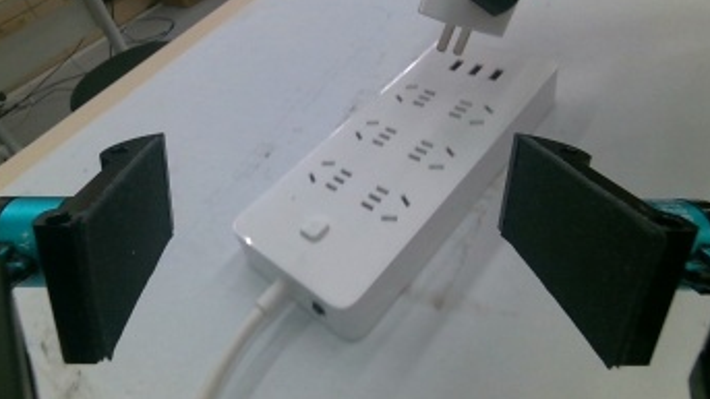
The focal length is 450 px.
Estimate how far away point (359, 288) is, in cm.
19.4
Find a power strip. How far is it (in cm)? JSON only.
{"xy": [342, 232], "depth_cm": 22.0}
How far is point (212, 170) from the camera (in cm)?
33.8
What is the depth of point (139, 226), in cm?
8.8
